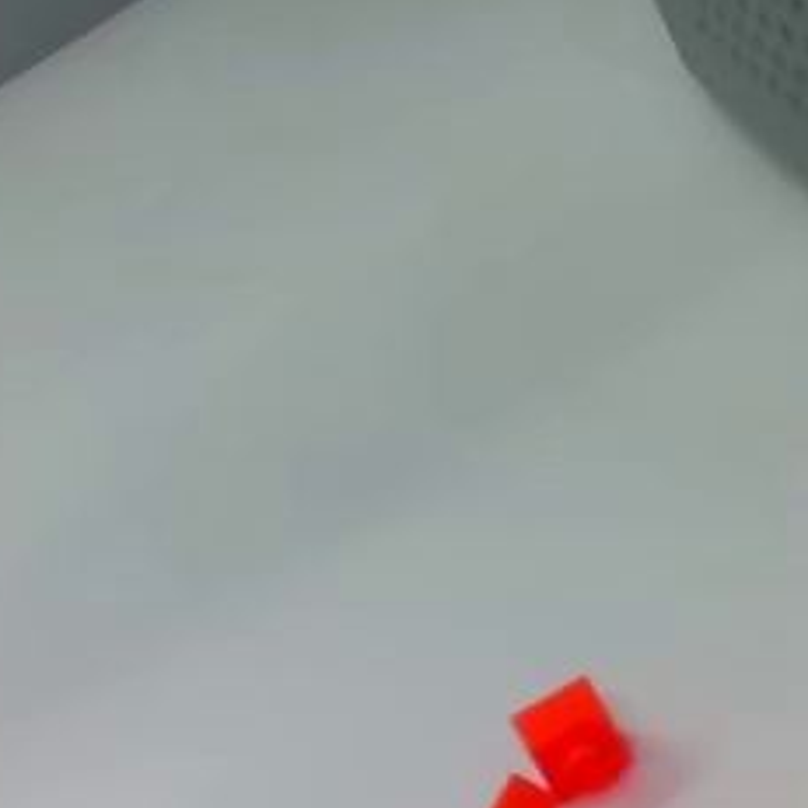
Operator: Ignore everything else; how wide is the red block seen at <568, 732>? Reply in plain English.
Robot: Width-wise, the red block seen at <568, 732> comes in at 1.5 cm.
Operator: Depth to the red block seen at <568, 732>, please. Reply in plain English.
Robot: In this image, the depth of the red block seen at <568, 732> is roughly 36.6 cm.
